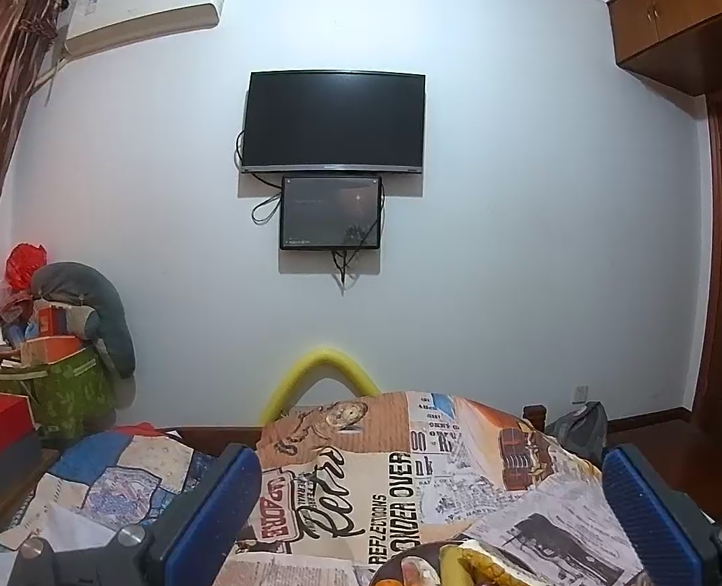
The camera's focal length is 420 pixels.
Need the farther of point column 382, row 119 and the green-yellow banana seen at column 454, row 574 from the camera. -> Point column 382, row 119 lies farther out.
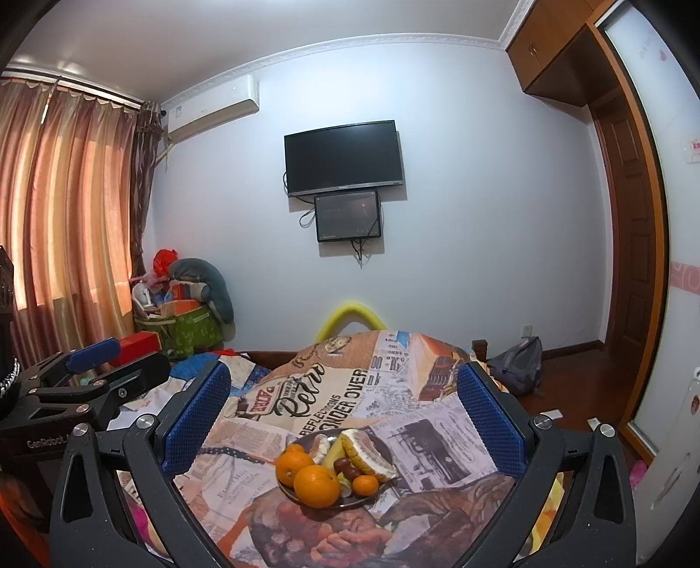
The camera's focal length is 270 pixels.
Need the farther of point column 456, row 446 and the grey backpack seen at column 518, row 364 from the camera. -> The grey backpack seen at column 518, row 364 lies farther out.
